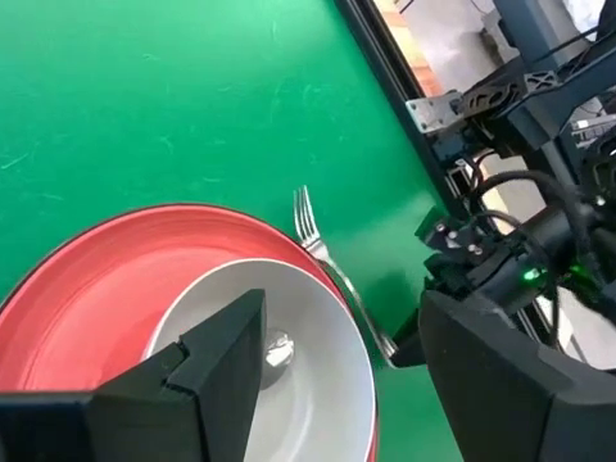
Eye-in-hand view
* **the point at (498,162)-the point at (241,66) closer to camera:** point at (241,66)
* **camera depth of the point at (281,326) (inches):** 12.6
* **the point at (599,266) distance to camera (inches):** 11.9
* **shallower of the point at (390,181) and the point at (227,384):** point at (227,384)
